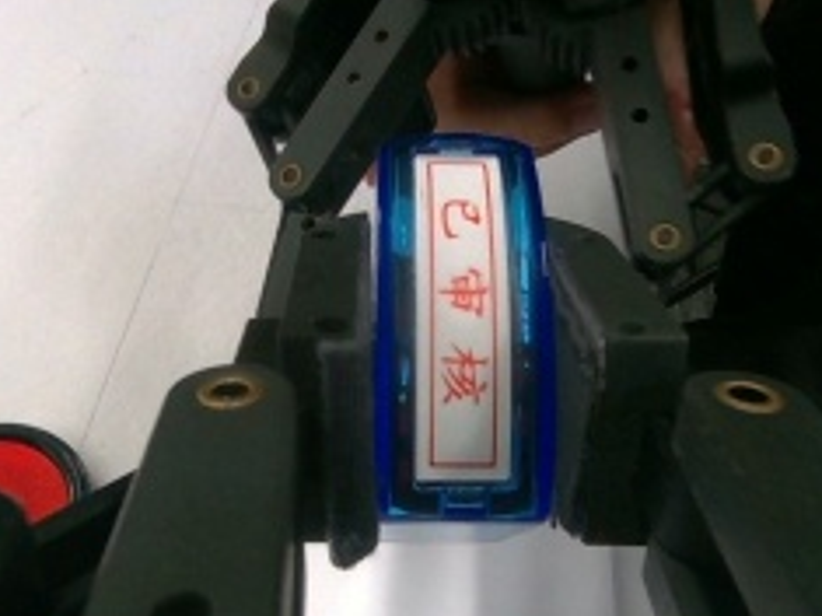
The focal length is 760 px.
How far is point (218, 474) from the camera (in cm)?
6.8
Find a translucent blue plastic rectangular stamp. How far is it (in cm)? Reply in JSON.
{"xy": [463, 320], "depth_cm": 10.8}
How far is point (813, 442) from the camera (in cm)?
7.2
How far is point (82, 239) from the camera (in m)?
0.31
